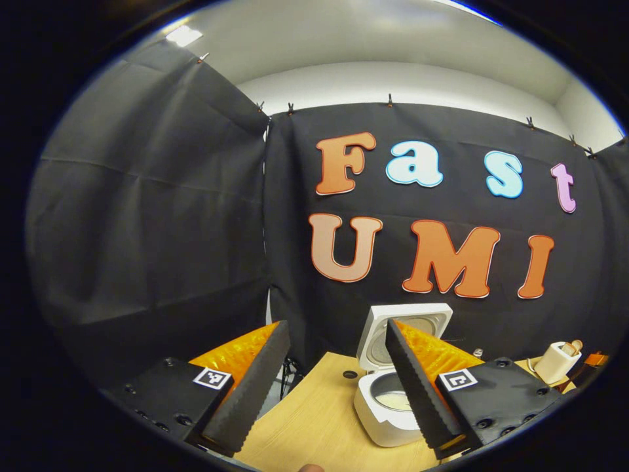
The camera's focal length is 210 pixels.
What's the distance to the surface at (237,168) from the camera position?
About 0.825 m from the camera.
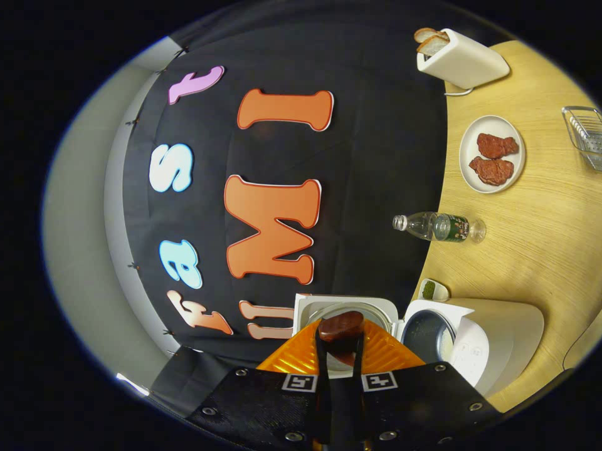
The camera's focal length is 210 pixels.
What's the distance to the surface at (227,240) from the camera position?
About 0.630 m from the camera.
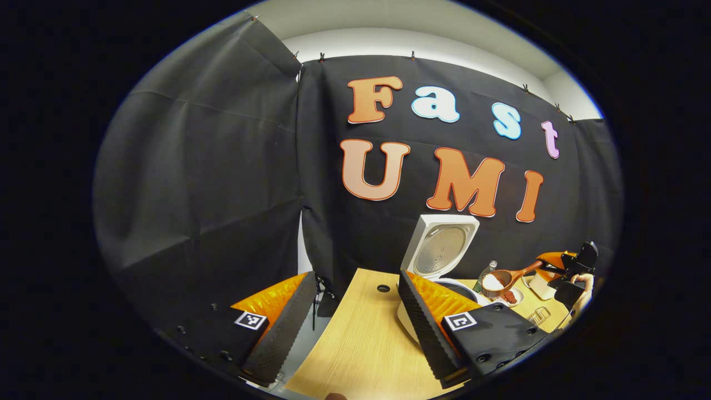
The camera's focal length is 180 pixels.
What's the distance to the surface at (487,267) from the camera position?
About 0.488 m from the camera.
